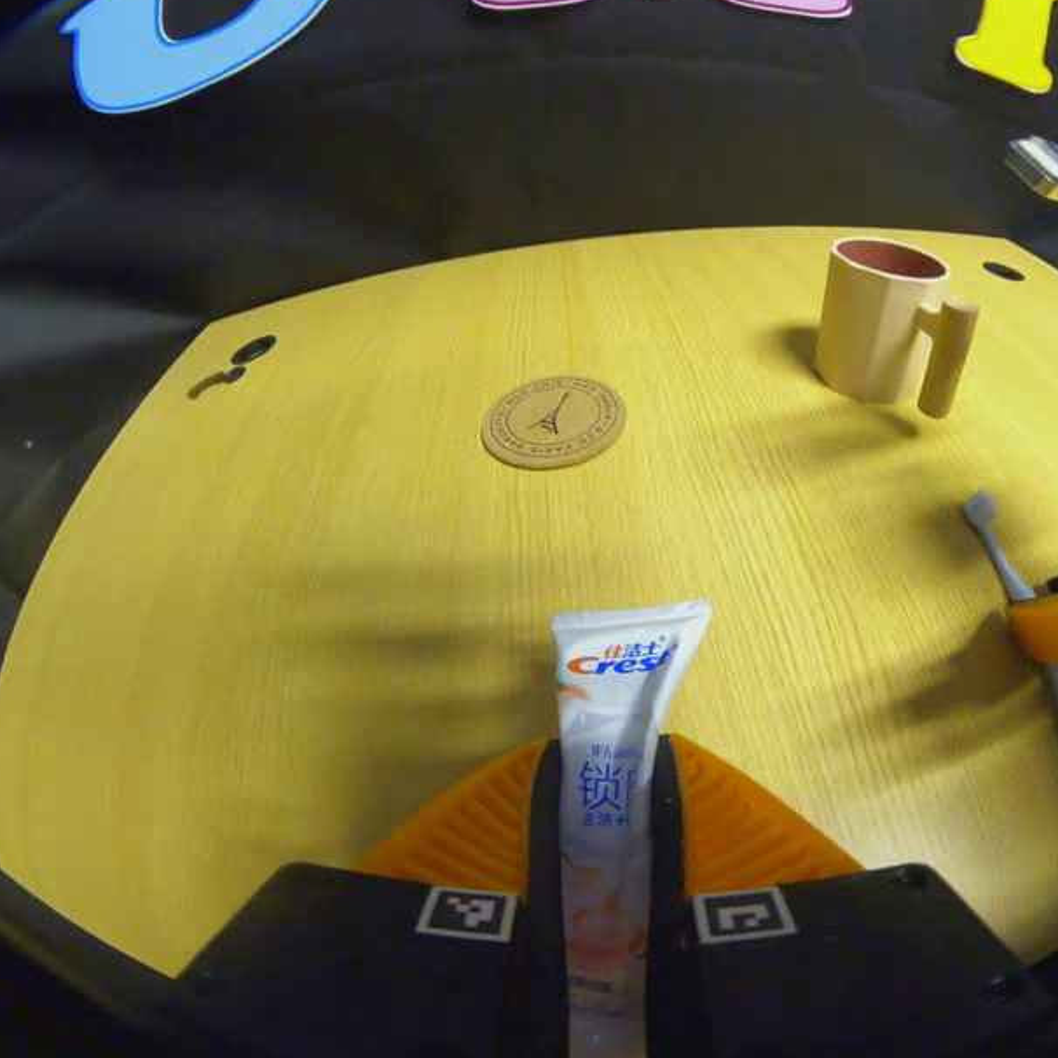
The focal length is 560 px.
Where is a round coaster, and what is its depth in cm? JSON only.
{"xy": [556, 418], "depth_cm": 34.8}
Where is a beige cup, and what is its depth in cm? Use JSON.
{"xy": [889, 309], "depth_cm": 27.7}
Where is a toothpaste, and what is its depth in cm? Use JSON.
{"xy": [625, 650], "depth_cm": 15.3}
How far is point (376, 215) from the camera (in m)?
0.48
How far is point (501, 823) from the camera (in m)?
0.09
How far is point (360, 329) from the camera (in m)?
0.47
